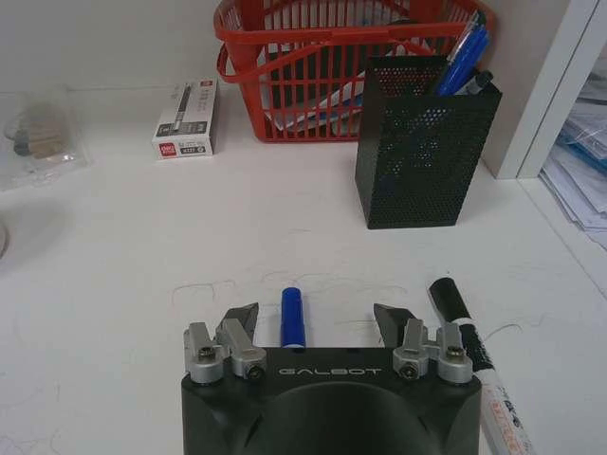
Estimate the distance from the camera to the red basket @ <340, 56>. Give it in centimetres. 31.5
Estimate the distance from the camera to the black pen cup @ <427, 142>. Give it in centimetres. 24.5
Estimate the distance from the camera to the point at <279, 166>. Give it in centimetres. 36.5
